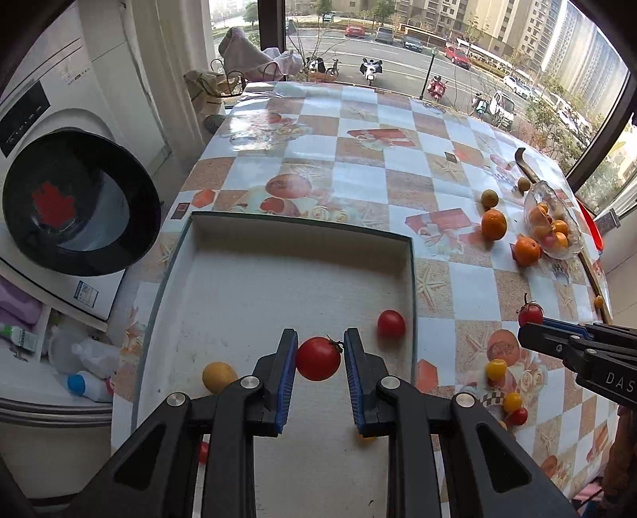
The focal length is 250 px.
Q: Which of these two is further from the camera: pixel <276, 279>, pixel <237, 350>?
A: Pixel <276, 279> sits farther back.
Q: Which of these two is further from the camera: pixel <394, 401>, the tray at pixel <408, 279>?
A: The tray at pixel <408, 279> sits farther back.
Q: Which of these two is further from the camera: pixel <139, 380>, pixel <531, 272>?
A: Pixel <531, 272> sits farther back.
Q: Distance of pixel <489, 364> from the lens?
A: About 18.3 cm from the camera.
